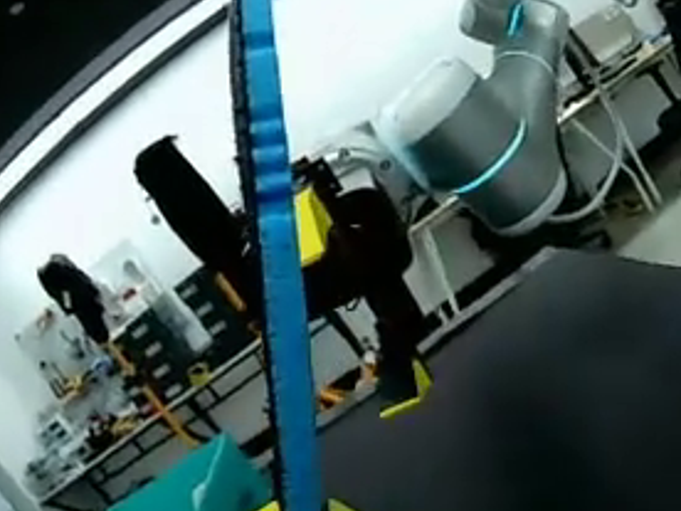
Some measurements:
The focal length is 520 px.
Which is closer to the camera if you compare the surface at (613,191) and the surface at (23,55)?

the surface at (23,55)

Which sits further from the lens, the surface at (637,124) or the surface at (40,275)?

the surface at (637,124)

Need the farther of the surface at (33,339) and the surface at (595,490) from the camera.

the surface at (33,339)

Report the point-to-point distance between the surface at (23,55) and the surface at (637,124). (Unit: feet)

13.9 feet

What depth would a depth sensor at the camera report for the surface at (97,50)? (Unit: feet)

9.1 feet

